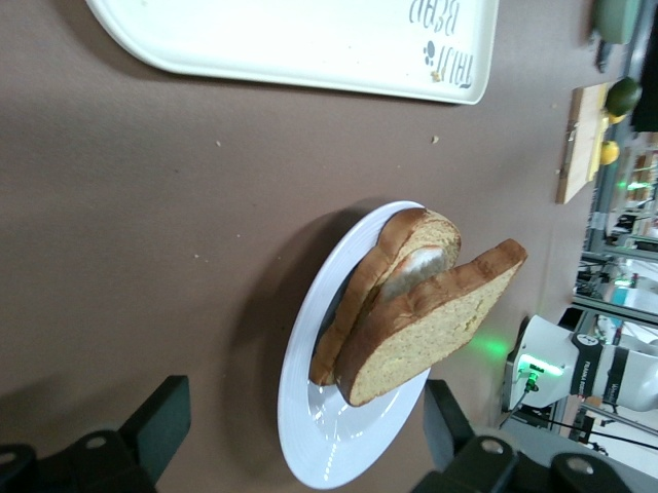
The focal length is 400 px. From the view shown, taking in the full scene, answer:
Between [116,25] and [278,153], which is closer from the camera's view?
[116,25]

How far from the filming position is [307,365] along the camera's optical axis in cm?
23.9

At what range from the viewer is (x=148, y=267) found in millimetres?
183

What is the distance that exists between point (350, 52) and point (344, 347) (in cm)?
18.8

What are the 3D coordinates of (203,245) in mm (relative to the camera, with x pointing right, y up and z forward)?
(-66, 3, 203)

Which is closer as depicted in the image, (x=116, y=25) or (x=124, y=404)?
(x=116, y=25)

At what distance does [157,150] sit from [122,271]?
56mm

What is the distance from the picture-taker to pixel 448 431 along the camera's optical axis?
116 mm

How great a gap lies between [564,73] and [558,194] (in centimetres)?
25.8

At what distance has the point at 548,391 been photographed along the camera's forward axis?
815mm

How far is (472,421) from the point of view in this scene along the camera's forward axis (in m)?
0.68

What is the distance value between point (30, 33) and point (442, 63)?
305mm

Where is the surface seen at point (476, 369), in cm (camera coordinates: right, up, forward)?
(23.2, -19.0, 63.9)

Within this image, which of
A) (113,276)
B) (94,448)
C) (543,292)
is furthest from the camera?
(543,292)

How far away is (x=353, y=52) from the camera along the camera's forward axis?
256 mm

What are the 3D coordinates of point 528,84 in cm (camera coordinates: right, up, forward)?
(27.3, 23.1, 54.8)

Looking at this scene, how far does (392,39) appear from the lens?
0.937 ft

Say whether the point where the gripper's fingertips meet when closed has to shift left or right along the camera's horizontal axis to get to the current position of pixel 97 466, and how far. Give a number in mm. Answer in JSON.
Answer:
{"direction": "left", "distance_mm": 48}

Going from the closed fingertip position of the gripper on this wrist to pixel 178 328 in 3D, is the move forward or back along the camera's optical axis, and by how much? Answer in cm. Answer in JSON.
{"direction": "forward", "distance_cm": 3.7}

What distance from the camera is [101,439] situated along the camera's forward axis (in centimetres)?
10.9

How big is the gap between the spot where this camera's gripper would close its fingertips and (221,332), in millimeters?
80

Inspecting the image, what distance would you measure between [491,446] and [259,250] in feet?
0.53

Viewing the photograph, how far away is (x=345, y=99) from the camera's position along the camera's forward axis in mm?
265

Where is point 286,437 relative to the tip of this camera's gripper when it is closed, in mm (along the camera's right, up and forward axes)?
(-17, -48, 70)

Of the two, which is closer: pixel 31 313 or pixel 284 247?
pixel 31 313

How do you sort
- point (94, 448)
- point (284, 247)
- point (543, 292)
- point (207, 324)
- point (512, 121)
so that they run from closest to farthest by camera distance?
point (94, 448) → point (207, 324) → point (284, 247) → point (512, 121) → point (543, 292)

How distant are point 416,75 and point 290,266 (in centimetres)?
19.1
